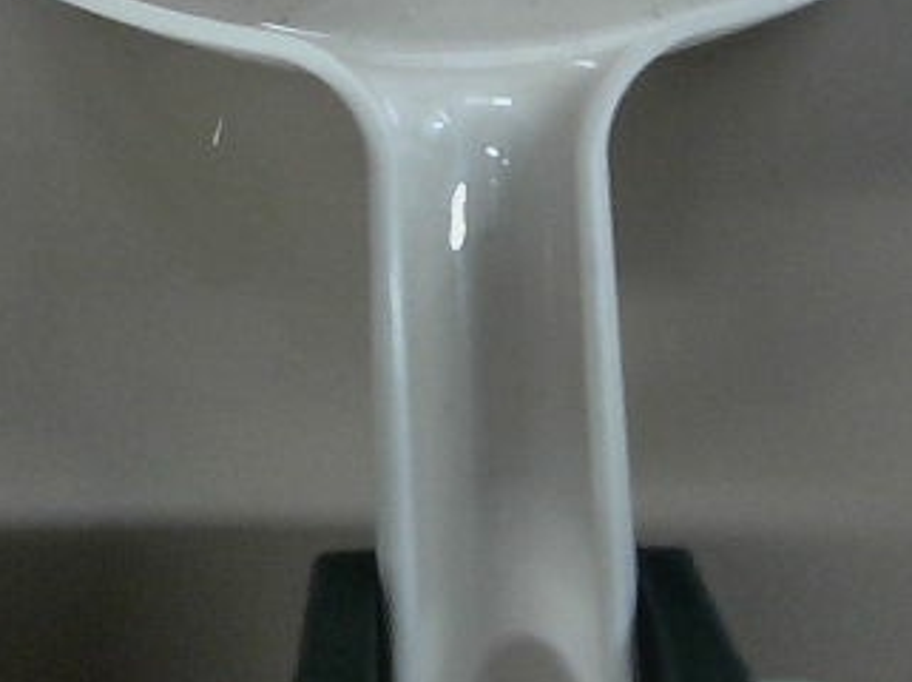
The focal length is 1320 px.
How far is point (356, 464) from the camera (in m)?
0.23
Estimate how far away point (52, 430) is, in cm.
23.1
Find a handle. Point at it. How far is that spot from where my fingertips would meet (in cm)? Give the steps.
Where the fingertips would meet: pixel (500, 635), depth ≈ 16.0 cm
Handle: pixel (507, 558), depth ≈ 14.5 cm
Ahead = object depth - fingertip depth = 14.5 - 16.0 = -1.5 cm
Right of the fingertips ≈ 0.0 cm
Down from the fingertips ≈ -1.4 cm
Straight-line distance = sqrt(ahead^2 + right^2 + down^2) = sqrt((-1.5)^2 + 0.0^2 + (-1.4)^2) = 2.1 cm
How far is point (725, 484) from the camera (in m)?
0.22
